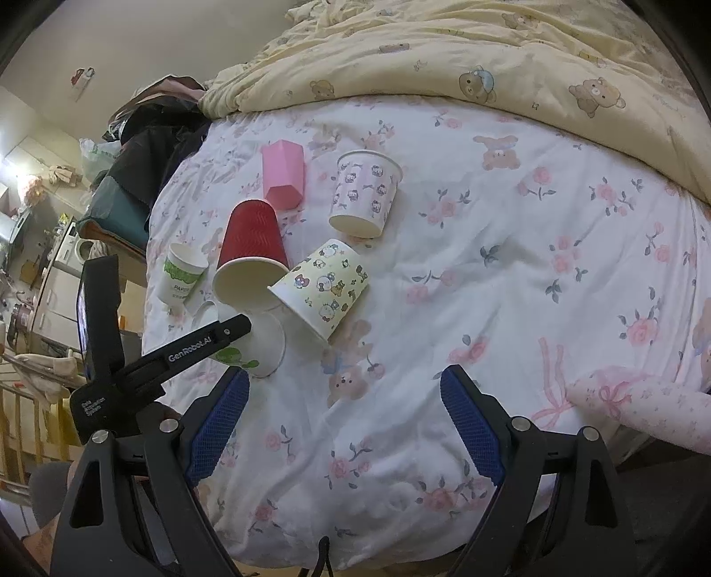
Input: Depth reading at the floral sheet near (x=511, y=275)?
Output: 19.2 centimetres
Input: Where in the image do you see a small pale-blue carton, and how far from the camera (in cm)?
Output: no small pale-blue carton visible
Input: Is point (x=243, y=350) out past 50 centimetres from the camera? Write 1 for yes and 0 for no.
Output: 0
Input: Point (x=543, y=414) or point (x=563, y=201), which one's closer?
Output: point (x=543, y=414)
